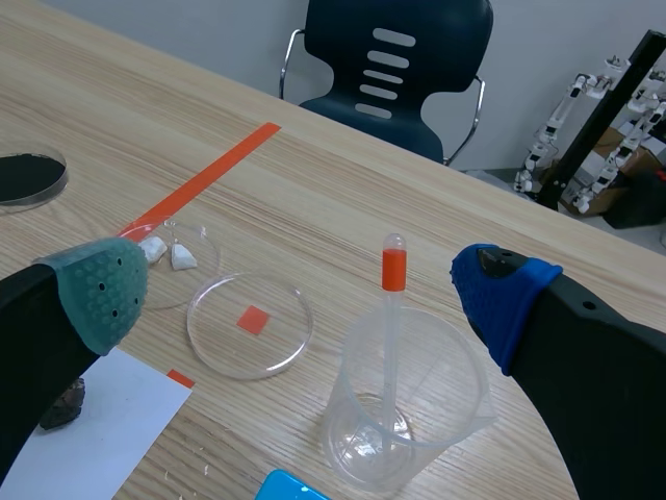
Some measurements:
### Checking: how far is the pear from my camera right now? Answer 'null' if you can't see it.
null

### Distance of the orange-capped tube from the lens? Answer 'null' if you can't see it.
0.209 m.

